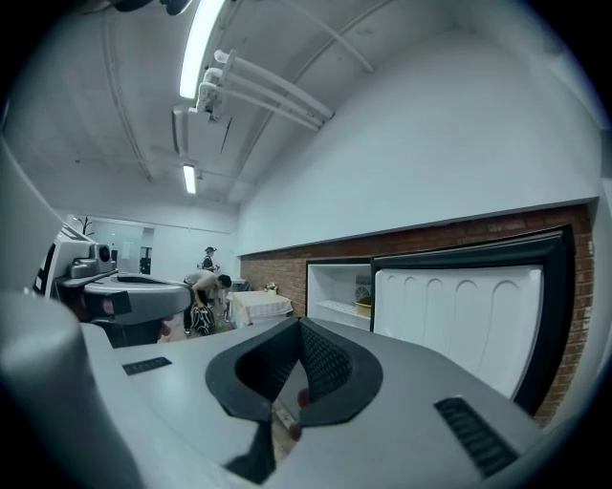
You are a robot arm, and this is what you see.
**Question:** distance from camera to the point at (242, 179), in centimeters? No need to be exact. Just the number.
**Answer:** 309

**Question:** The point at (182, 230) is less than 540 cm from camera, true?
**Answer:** yep

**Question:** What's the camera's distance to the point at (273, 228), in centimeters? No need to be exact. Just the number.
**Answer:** 210

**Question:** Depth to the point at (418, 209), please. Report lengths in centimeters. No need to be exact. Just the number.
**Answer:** 67

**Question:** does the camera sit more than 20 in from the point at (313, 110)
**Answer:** yep

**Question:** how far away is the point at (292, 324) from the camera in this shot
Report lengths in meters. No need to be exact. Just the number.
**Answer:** 0.10

